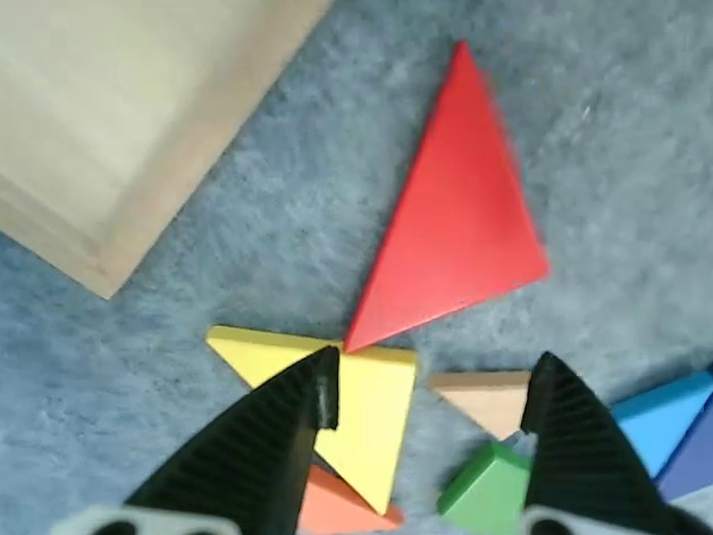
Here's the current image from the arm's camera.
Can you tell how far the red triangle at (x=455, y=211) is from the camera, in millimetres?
143 millimetres.
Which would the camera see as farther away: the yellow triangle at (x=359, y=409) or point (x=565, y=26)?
The yellow triangle at (x=359, y=409).
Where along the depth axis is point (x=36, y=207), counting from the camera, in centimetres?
15.5 centimetres.
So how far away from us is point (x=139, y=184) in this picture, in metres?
0.152 metres.
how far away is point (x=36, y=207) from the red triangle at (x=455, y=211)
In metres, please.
0.123 metres.
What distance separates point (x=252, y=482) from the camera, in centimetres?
8.5 centimetres.
